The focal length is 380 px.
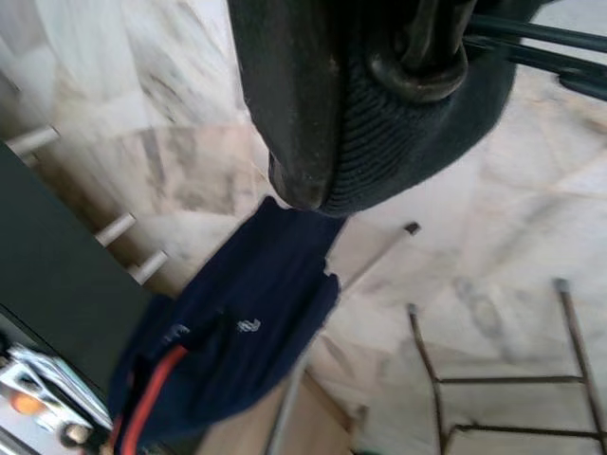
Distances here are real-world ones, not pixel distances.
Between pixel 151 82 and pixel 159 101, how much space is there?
0.05 meters

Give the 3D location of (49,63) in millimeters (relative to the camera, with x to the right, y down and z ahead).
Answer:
(-766, -512, 1128)

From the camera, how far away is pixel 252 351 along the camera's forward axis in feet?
1.76

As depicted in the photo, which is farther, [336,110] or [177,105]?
[177,105]

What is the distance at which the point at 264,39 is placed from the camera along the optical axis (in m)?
0.09

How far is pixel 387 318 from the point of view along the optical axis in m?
1.20

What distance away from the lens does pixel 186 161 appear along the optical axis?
3.795ft

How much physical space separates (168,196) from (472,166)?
948 millimetres

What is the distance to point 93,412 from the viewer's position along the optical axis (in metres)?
1.09

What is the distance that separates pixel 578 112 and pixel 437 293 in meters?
0.55

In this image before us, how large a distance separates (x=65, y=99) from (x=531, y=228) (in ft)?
4.54

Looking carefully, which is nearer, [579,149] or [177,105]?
[579,149]

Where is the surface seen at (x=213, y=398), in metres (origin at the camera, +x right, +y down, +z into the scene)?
(-0.118, 0.214, 0.491)

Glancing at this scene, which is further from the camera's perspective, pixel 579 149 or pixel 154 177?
pixel 154 177

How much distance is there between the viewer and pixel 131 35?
37.95 inches

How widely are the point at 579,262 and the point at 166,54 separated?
1.13 metres

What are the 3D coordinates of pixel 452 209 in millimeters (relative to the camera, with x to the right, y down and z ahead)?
(356, -58, 910)

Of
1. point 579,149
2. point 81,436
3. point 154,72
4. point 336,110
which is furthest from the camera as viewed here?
point 81,436

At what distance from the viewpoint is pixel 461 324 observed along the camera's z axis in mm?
1105

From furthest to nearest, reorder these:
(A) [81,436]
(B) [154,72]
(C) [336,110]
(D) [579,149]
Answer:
(A) [81,436], (B) [154,72], (D) [579,149], (C) [336,110]

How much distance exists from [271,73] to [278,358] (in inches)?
19.09

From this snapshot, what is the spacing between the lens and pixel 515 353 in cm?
110.3

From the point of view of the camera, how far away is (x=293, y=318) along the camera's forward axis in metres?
0.58
